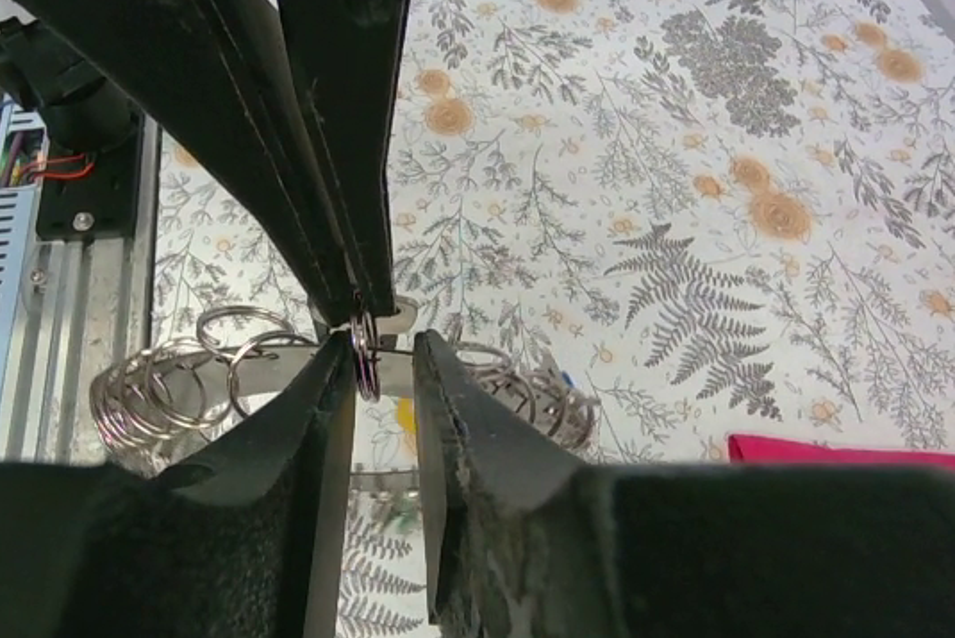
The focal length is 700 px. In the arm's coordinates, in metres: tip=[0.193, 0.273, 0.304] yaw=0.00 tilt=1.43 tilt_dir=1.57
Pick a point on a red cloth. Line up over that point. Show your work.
Red cloth: at (754, 445)
Spot straight below the gripper: (386, 343)
Offset right in the picture ≈ 0.222 m
Offset up in the picture ≈ 0.064 m, ignoring height (the point only appears below the landing spot because of the viewpoint)
Picture right, in the arm's axes = (cos(yaw), sin(yaw)) = (cos(0.00), sin(0.00)) = (1.000, 0.000)
Picture up, in the arm's axes = (-sin(yaw), cos(yaw)) = (0.000, 1.000)
Move = offset right × picture right + offset up × picture up = 0.222 × (1.000, 0.000) + 0.064 × (0.000, 1.000) = (0.222, 0.064) m
Goal = tip + move = (0.193, 0.273) + (0.222, 0.064) = (0.415, 0.337) m
Distance to move = √(0.222² + 0.064²) = 0.231 m
Lined up before moving (within 0.02 m)? 0.231 ≥ 0.02, so no
